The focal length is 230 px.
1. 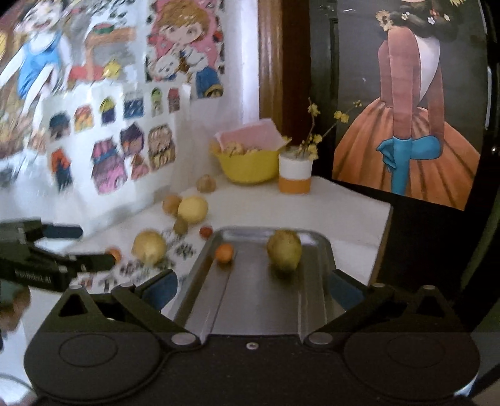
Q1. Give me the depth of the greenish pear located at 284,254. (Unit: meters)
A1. around 0.316 m

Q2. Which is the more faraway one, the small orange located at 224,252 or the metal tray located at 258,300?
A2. the small orange

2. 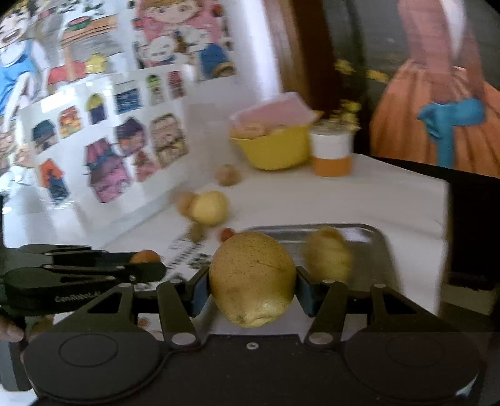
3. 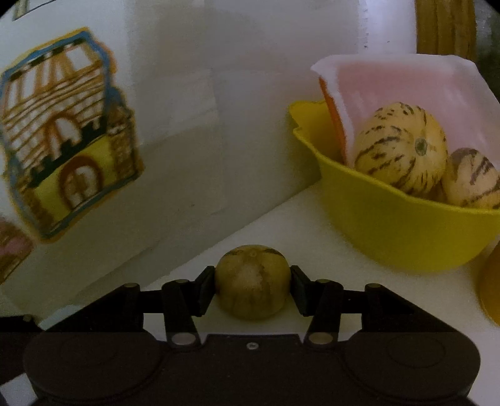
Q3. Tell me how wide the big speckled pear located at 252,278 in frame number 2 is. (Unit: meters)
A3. around 0.047 m

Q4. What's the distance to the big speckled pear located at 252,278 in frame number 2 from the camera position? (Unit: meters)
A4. around 0.113 m

